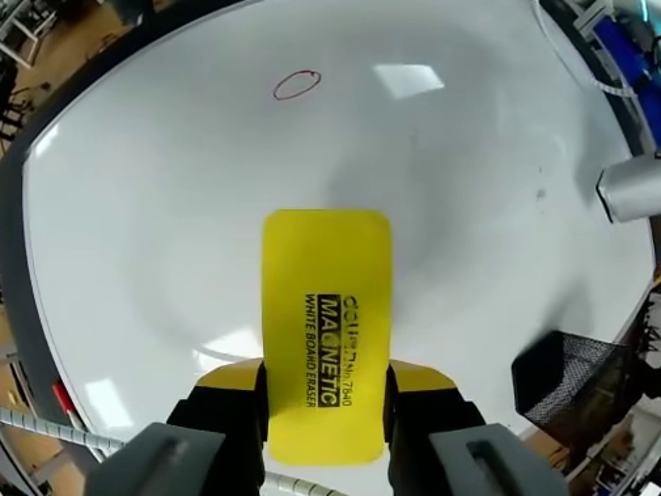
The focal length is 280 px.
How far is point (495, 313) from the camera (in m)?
0.201
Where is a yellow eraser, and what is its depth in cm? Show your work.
Location: (326, 258)
Edges: (263, 336), (389, 336)
Apparent span = 389 - 263 = 126 px
Actual span ≈ 4.5 cm
Depth = focal length · actual span / apparent span = 280 · 4.5 / 126 = 10.0 cm
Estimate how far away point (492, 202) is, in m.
0.206
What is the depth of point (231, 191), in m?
0.202
